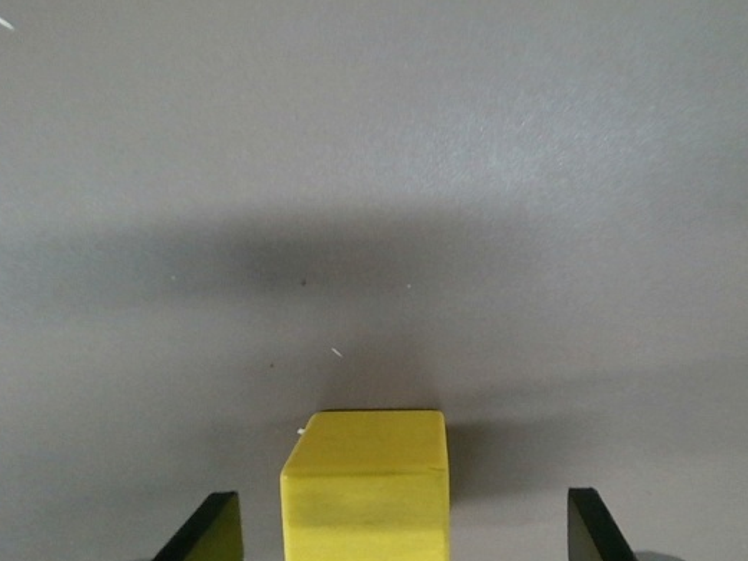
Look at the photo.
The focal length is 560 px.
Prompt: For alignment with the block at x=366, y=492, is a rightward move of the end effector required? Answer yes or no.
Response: No

